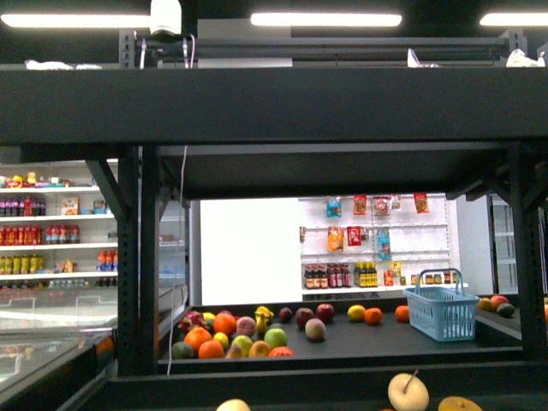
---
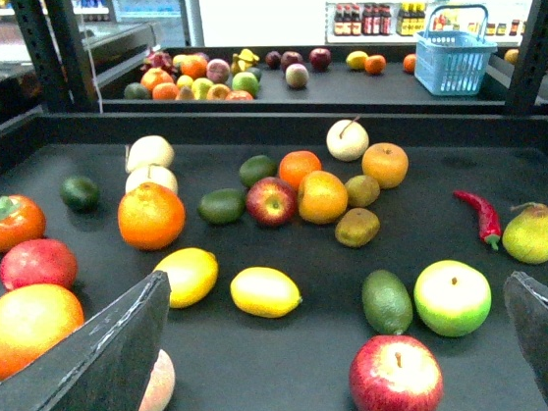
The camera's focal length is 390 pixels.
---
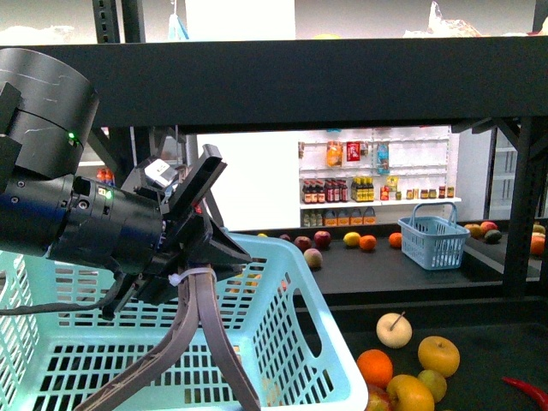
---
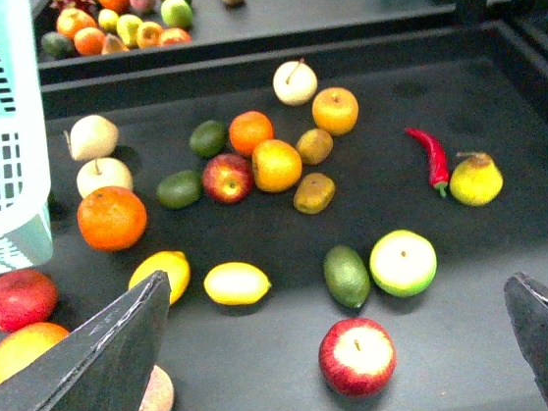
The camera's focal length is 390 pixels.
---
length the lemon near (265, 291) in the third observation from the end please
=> 3.4 inches
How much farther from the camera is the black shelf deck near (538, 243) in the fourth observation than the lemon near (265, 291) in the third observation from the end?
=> 3.5 inches
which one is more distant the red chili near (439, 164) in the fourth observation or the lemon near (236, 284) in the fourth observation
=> The red chili
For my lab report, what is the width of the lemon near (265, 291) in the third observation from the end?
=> 2.4 inches
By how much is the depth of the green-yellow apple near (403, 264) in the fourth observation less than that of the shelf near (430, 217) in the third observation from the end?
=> 7.7 inches
